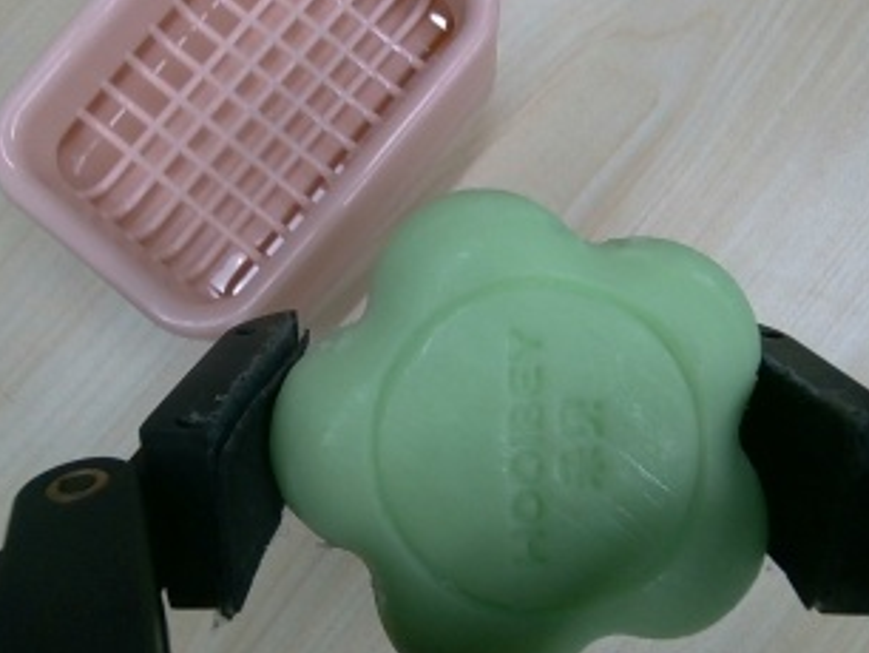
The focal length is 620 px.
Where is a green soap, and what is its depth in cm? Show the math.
Location: (506, 452)
Edge pixels: (272, 431), (741, 414)
Size in the image = sqrt((741 - 272)^2 + (431 - 414)^2) = 469 px
Physical size ≈ 5.9 cm
Depth = focal length * physical size / size in the image = 620 * 5.9 / 469 = 7.8 cm
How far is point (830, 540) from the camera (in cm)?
7.1
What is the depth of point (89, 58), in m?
0.16
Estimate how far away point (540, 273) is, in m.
0.07
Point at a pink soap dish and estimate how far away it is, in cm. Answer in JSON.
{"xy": [225, 123], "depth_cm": 17.0}
